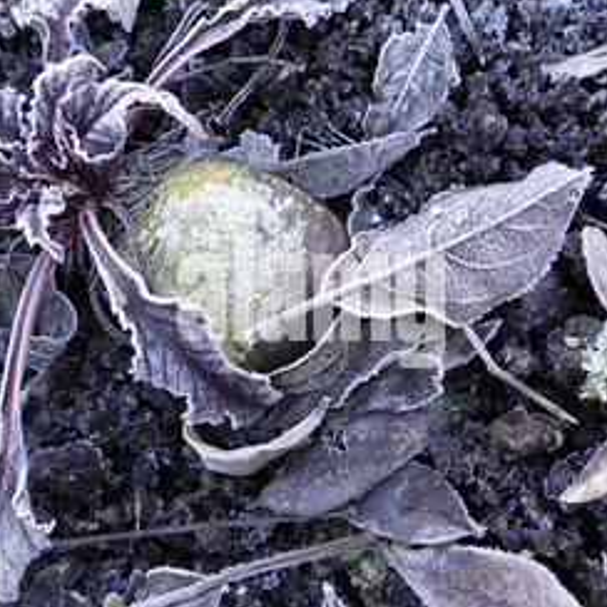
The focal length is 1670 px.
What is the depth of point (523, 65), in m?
0.587
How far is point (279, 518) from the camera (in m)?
0.554
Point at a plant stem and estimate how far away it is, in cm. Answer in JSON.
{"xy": [205, 590], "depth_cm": 54.7}
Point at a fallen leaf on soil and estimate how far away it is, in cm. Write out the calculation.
Pixel: (461, 250)
Opposite edges: (297, 307), (588, 182)
Size in the image = √((588 − 297)² + (307 − 182)²) = 317 px
True size ≈ 10.2 cm
Depth = focal length × true size / size in the image = 1670 × 10.2 / 317 = 53.7 cm
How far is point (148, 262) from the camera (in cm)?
56.5
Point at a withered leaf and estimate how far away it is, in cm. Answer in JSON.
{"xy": [6, 488], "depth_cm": 54.7}
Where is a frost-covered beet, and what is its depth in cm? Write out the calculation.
Pixel: (237, 250)
Opposite edges: (157, 182), (307, 344)
Size in the image = √((307 − 157)² + (344 − 182)²) = 221 px
True size ≈ 7.4 cm
Depth = focal length × true size / size in the image = 1670 × 7.4 / 221 = 55.9 cm
